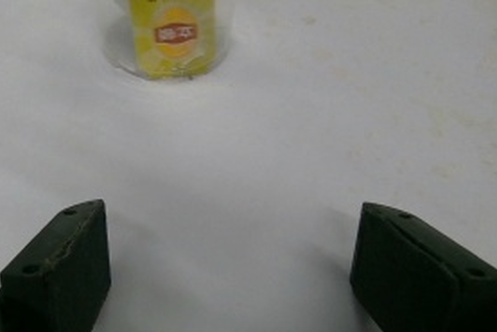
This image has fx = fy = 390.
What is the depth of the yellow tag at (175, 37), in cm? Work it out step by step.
Real size ≈ 2.7 cm
Edges: (134, 39), (213, 36)
Size in the image = √((213 - 134)² + (39 - 36)²) = 79 px
Depth = focal length × real size / size in the image = 390 × 2.7 / 79 = 13.3 cm
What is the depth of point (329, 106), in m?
0.14
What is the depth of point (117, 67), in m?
0.14
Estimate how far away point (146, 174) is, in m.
0.12
